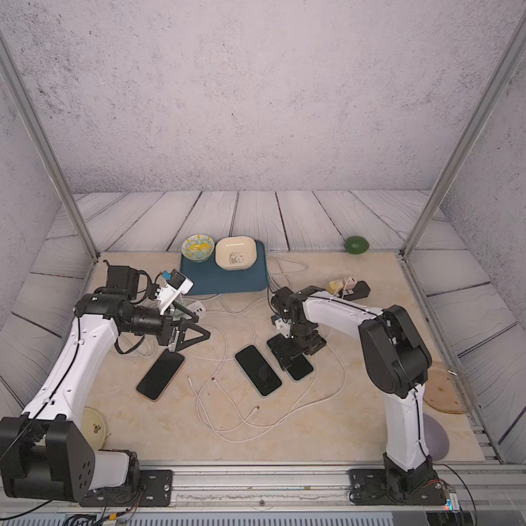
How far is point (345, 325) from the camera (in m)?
0.629
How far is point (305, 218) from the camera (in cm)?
116.0
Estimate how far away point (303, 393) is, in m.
0.895
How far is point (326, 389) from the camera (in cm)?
89.1
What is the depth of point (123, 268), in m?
0.650
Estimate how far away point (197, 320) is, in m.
0.771
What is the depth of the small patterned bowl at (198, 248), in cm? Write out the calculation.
True span ≈ 12.0 cm
Edges: (181, 248), (214, 248)
Span in pixels = 214 − 181 = 33 px
Focal length ≈ 330 px
Distance from the camera = focal length × true span / span in pixels = 330 × 12.0 / 33 = 120.0 cm
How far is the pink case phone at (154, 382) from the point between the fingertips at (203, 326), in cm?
29.5
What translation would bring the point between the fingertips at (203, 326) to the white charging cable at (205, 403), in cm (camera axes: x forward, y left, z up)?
14.4, 0.7, -22.5
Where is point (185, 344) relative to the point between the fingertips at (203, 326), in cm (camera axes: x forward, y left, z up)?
-7.3, 3.0, -2.5
